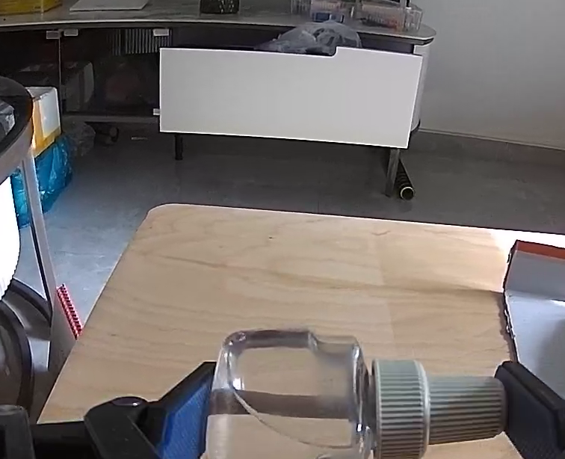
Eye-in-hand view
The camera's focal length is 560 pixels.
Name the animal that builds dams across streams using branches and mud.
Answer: A beaver.
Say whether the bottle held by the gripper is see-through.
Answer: Yes, it's see-through.
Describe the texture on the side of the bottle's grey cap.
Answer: The cap has fine parallel ridges running along its side.
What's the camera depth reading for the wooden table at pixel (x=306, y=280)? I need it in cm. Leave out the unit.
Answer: 45.2
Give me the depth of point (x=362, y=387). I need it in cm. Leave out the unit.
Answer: 12.2
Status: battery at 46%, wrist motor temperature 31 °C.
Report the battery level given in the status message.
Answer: The battery level is 46%.
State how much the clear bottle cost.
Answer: I can't tell what the bottle cost from a photo.
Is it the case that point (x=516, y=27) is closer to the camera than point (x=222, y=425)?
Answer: no
